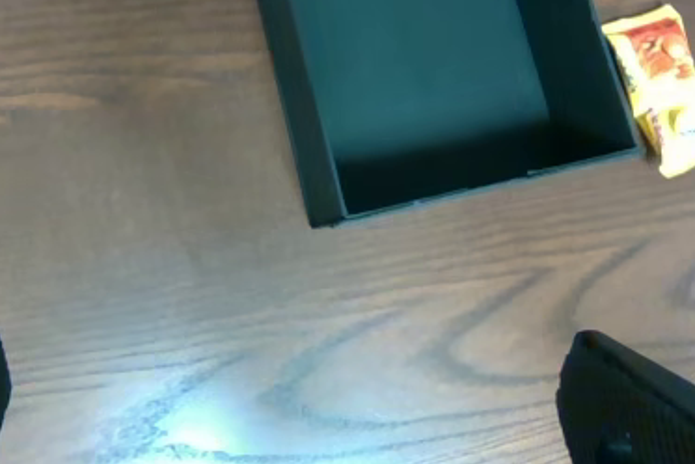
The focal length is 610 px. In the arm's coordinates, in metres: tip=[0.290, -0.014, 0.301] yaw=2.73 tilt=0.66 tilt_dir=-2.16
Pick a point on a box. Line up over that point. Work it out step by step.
Box: pixel (449, 88)
Spot straight below the gripper: (209, 289)
Offset right in the image ≈ 0.171 m
Offset up in the image ≈ 0.145 m
Image right, in the arm's axes = (cos(yaw), sin(yaw)) = (cos(2.73), sin(2.73)) = (-0.916, 0.400)
Image up, in the arm's axes = (-sin(yaw), cos(yaw)) = (-0.400, -0.916)
Move = offset right × image right + offset up × image up = 0.171 × (-0.916, 0.400) + 0.145 × (-0.400, -0.916) = (-0.215, -0.064) m
Target = tip + move = (0.290, -0.014) + (-0.215, -0.064) = (0.075, -0.078) m
Length of the move = √((-0.215)² + (-0.064)²) = 0.224 m
Lined up before moving (within 0.02 m)? 0.224 ≥ 0.02, so no
